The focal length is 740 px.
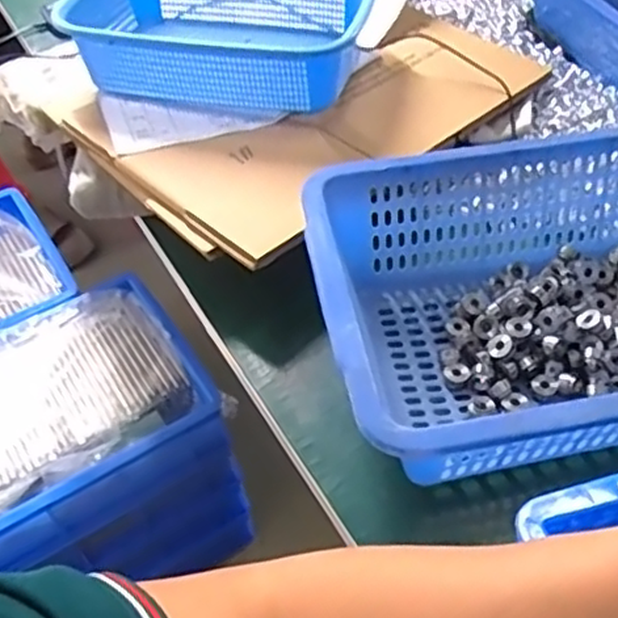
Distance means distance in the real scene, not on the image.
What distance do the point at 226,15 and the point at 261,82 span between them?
184mm

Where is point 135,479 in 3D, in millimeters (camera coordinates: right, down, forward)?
(-229, 227, 995)

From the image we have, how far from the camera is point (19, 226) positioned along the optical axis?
1.296 meters

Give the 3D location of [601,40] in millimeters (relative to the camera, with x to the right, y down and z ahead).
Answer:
(345, -317, 859)

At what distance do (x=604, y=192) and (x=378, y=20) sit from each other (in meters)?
0.349

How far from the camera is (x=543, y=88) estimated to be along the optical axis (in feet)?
2.595

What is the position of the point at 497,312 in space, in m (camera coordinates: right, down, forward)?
(0.154, 0.003, 0.592)

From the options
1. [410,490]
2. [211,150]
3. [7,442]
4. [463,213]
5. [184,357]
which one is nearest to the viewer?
[410,490]

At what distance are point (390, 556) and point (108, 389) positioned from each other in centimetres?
76.2

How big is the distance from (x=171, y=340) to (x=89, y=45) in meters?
0.469

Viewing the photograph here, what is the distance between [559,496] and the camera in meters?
0.395

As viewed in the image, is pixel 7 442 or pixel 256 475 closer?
pixel 7 442

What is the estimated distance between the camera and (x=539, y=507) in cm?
38.7

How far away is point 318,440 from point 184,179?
273 mm

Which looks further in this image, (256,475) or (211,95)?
(256,475)

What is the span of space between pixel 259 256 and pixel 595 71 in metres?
0.495

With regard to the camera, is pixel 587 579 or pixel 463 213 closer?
pixel 587 579

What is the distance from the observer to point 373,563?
0.343 metres

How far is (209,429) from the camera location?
1.015m

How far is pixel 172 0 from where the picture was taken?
0.868m

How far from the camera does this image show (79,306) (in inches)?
44.44

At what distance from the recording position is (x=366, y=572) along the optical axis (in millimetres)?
337

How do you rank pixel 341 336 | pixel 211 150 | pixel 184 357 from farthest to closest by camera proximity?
pixel 184 357
pixel 211 150
pixel 341 336
